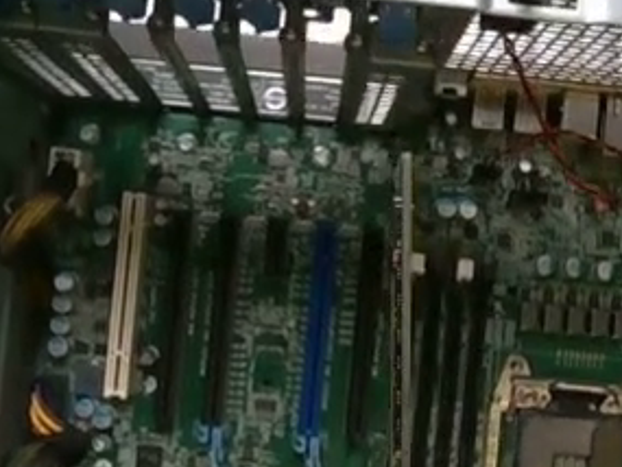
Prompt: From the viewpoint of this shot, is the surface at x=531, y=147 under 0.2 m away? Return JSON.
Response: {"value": false}

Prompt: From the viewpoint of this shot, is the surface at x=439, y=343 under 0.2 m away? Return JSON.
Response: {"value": false}

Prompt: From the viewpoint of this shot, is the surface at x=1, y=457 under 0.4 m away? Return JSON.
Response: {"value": true}

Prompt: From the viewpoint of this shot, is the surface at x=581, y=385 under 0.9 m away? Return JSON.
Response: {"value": true}

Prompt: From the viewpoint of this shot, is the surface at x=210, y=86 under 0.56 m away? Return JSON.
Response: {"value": true}

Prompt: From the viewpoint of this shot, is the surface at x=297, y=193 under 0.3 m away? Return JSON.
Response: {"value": false}

